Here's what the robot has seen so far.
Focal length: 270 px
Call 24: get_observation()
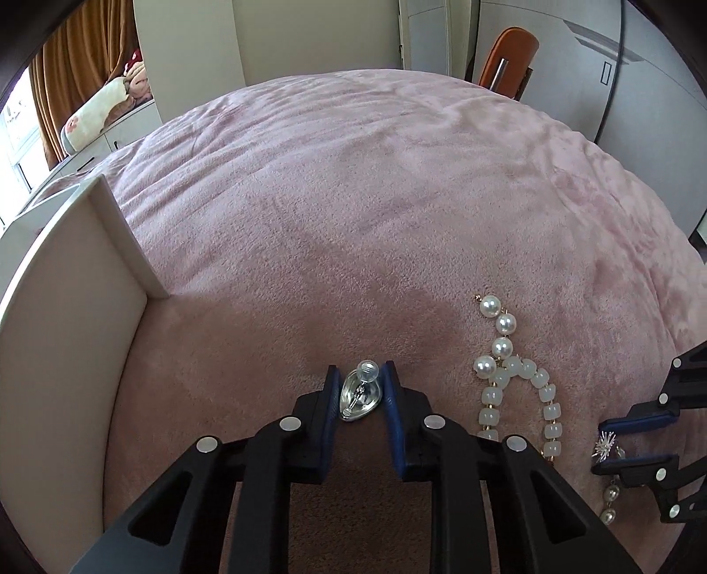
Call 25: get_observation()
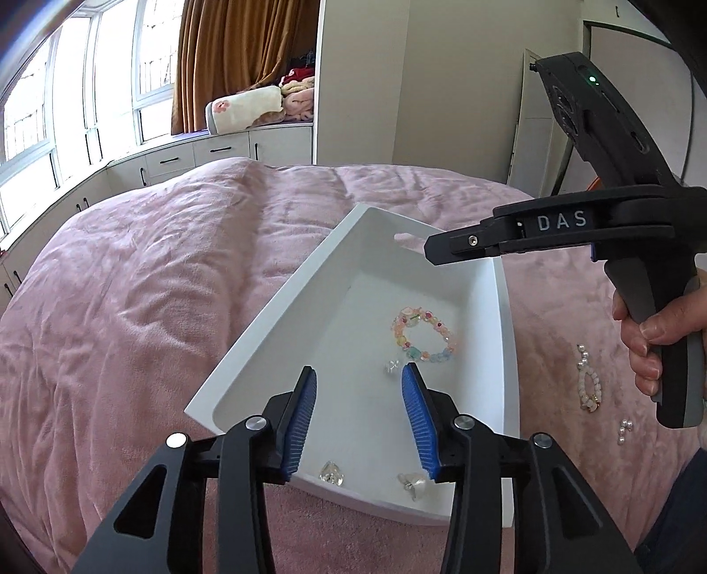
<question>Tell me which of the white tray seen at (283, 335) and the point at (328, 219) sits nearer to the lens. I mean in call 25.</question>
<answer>The white tray seen at (283, 335)</answer>
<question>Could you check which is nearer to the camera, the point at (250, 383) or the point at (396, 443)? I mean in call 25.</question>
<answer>The point at (250, 383)</answer>
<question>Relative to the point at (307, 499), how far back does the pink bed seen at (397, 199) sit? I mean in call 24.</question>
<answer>Approx. 0.088 m</answer>
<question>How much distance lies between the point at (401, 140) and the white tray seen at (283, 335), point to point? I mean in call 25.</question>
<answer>Approx. 1.393 m</answer>
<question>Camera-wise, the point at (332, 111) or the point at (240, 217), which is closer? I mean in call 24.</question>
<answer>The point at (240, 217)</answer>
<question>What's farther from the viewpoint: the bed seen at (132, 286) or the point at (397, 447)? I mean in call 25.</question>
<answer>The bed seen at (132, 286)</answer>
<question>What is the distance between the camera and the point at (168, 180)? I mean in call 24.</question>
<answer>Approx. 0.228 m</answer>
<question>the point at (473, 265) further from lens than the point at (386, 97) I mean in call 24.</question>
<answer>No</answer>
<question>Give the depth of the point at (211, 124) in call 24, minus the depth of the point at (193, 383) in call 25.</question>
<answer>0.111 m</answer>
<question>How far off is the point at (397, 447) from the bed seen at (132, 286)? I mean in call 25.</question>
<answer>Approx. 0.369 m</answer>
